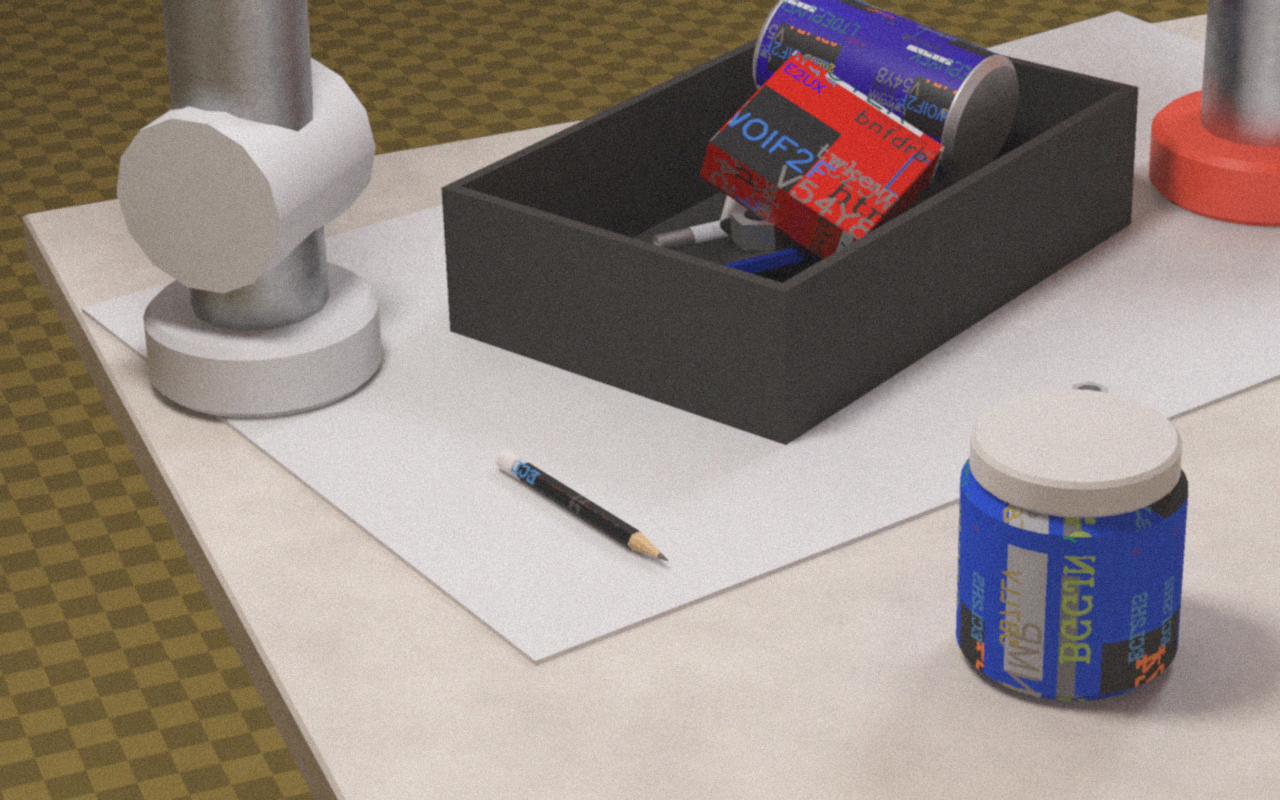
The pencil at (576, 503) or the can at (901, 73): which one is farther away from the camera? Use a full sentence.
Checking the pencil at (576, 503) against the can at (901, 73), the farther from the camera turns out to be the can.
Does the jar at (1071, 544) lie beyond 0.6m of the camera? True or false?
True
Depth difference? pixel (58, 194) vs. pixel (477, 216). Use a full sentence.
Seen from the camera, pixel (58, 194) lies further off than pixel (477, 216) by about 2.2m.
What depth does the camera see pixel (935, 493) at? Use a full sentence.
The distance from the camera to pixel (935, 493) is 1.3m.
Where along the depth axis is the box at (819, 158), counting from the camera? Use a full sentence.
In camera coordinates, the box at (819, 158) has a depth of 1.4m.
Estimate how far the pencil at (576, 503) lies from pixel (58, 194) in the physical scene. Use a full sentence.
The estimated distance from the pencil at (576, 503) to pixel (58, 194) is 2.4m.
